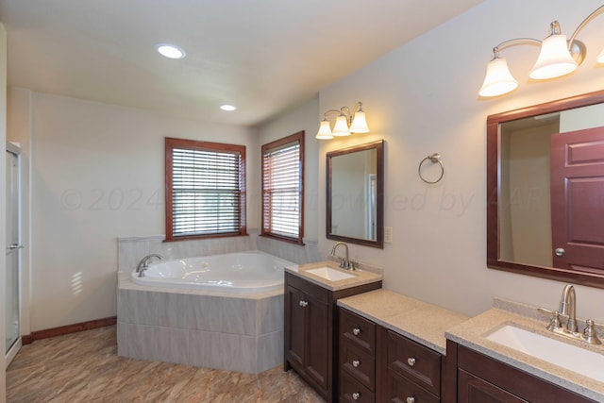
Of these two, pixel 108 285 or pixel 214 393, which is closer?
pixel 214 393

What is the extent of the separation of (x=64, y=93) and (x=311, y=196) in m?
2.76

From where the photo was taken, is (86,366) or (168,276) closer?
(86,366)

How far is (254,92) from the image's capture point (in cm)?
290

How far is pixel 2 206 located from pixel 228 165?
2.61m

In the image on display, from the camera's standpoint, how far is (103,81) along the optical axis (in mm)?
2646

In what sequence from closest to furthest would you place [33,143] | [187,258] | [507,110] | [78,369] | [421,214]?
[507,110], [421,214], [78,369], [33,143], [187,258]

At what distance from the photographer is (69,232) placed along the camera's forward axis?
316cm

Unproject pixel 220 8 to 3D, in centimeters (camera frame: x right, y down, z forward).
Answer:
(-46, -107, 163)

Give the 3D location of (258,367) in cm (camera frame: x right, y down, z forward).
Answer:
(-37, 139, 244)

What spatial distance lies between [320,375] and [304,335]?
0.93ft

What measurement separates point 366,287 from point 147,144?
3068 mm

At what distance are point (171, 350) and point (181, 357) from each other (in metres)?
0.11

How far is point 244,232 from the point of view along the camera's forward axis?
14.0 feet

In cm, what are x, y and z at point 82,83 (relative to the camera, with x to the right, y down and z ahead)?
(-203, -109, 270)

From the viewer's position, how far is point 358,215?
2455mm

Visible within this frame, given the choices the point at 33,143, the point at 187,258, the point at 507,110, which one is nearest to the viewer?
the point at 507,110

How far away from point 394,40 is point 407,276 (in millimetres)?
1614

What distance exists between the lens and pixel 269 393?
7.18 ft

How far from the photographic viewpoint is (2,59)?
1.71 meters

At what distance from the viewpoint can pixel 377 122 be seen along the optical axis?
2.27m

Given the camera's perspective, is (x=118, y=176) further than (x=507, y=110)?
Yes

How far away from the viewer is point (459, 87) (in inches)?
68.1
